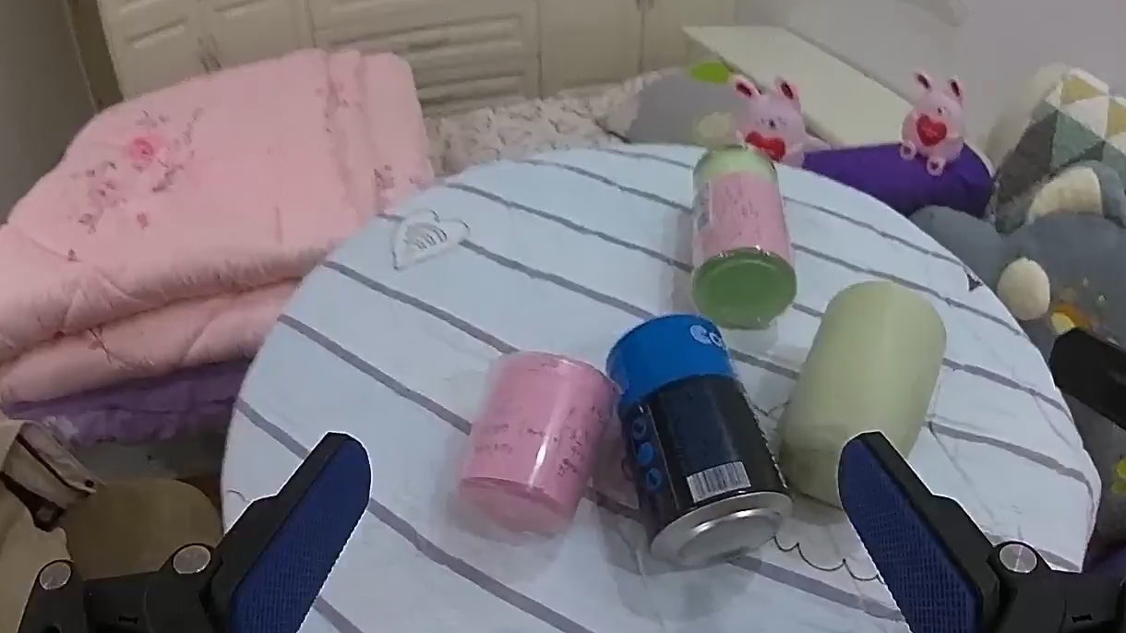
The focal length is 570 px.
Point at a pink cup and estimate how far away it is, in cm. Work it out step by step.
Pixel: (538, 431)
Edges: (475, 421), (595, 462)
Span in the image = √((595 - 475)² + (462 - 421)²) = 127 px
Real span ≈ 5.6 cm
Depth = focal length · real span / span in the image = 570 · 5.6 / 127 = 25.1 cm
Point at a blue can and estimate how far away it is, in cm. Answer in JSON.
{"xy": [707, 476], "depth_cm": 21.3}
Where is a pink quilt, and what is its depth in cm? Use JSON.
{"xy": [159, 252], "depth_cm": 63.3}
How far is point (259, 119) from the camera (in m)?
0.975
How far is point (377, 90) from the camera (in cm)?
121.2
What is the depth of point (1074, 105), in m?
0.710
